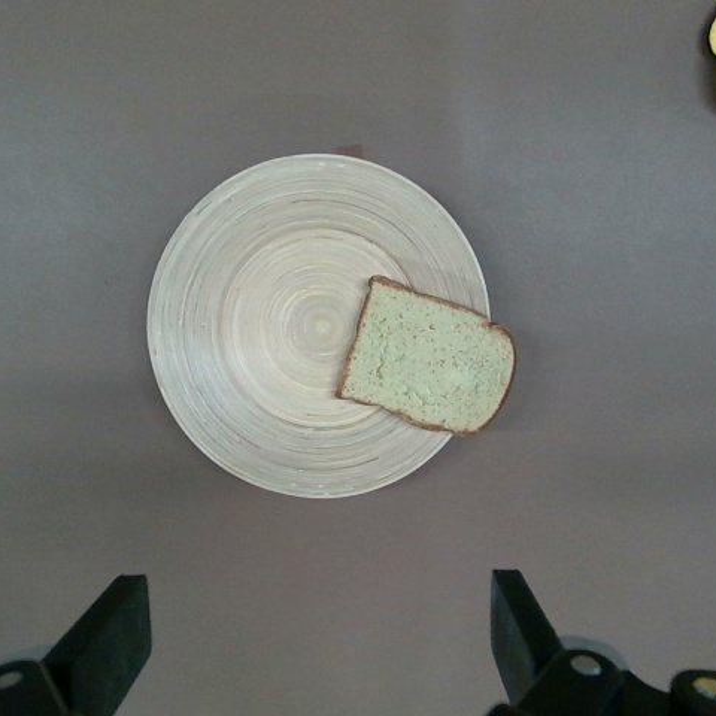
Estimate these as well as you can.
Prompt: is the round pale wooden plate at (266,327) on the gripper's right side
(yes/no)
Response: No

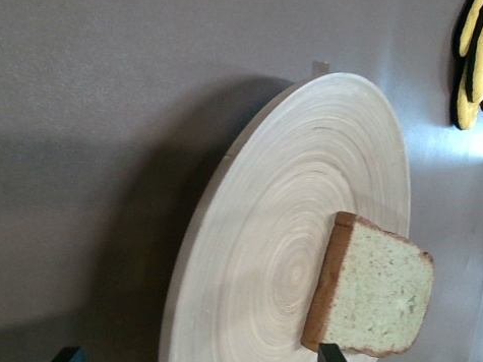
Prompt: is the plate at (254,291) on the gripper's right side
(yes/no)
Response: Yes

